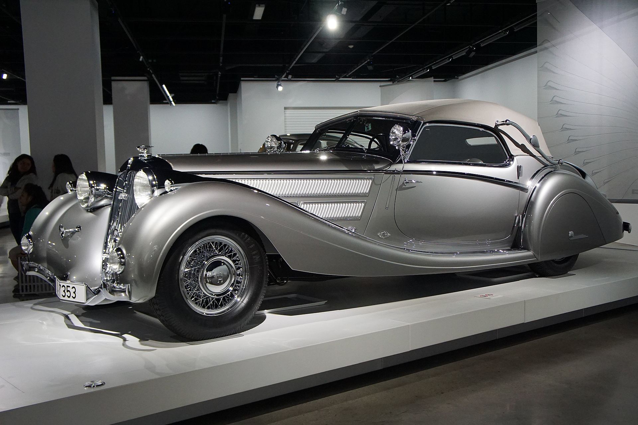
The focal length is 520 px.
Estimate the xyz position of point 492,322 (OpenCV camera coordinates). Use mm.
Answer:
(1070, 679, 3182)

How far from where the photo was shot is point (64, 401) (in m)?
1.90

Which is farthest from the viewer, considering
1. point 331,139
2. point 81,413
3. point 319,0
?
point 319,0

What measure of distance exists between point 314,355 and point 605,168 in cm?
544

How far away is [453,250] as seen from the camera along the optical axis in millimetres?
3686

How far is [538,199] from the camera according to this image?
12.9ft

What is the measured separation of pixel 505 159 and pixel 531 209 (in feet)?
1.52

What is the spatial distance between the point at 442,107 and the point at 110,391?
9.95 feet

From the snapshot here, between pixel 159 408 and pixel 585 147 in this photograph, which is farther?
pixel 585 147

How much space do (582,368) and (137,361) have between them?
8.37 ft

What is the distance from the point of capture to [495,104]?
4324mm

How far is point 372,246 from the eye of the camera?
10.1 ft

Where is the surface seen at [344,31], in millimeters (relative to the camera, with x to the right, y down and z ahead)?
(530, -3789, 10797)

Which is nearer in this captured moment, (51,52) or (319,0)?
(51,52)

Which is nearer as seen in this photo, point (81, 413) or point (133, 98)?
point (81, 413)

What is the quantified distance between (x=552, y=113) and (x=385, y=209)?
4.32 metres

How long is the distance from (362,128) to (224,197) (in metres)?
1.75

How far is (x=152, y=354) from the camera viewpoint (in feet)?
7.97

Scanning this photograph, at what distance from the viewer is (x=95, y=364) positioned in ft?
7.50

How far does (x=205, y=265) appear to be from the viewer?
264 cm

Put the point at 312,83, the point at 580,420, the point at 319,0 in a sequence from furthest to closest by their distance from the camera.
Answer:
the point at 312,83 > the point at 319,0 > the point at 580,420

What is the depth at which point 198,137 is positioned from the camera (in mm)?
18344

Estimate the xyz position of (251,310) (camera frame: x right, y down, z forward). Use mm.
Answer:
(-361, 523, 2766)
